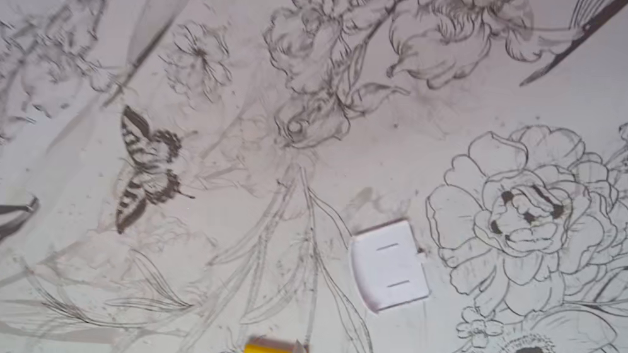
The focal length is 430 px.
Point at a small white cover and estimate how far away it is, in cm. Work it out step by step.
Pixel: (390, 272)
Endpoints: (375, 226), (399, 305)
Size in pixels = √((399 − 375)² + (305 − 226)²) = 83 px
Physical size ≈ 5.0 cm
Distance from the camera = focal length × physical size ÷ size in pixels = 430 × 5.0 ÷ 83 = 25.9 cm
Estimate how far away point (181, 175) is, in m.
0.316
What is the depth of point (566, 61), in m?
0.260
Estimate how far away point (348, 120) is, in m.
0.289
